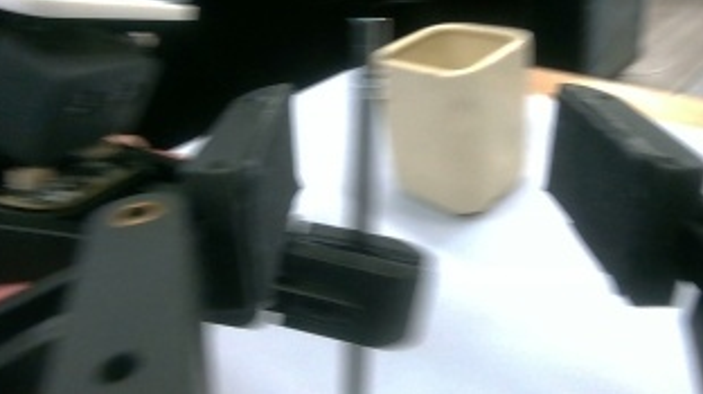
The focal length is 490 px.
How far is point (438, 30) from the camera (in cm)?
35.2
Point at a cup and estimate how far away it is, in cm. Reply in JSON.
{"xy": [440, 163], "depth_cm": 30.9}
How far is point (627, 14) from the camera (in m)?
1.851
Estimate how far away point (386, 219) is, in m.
0.340
